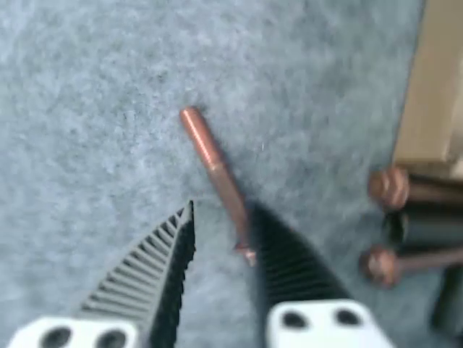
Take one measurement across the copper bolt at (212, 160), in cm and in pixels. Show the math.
Physical size: about 6.1 cm
Edge pixels: (189, 106), (248, 241)
Size in the image = sqrt((248 - 189)^2 + (241 - 106)^2) = 147 px
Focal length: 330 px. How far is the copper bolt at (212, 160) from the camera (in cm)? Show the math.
Distance = focal length * physical size / size in the image = 330 * 6.1 / 147 = 13.7 cm
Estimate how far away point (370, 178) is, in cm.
14.0
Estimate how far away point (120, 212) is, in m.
0.140
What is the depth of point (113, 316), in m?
0.077
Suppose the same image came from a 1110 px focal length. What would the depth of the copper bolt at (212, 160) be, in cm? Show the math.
Distance = focal length * physical size / size in the image = 1110 * 6.1 / 147 = 46.1 cm
